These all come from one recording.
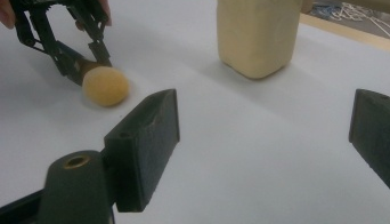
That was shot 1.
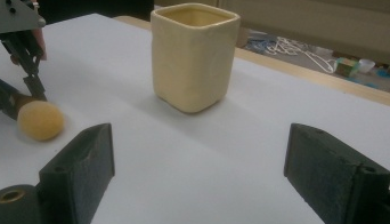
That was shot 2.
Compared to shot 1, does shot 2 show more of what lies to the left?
no
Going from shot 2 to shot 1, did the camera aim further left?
yes
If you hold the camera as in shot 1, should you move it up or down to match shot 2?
up
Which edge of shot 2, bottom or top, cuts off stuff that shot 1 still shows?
bottom
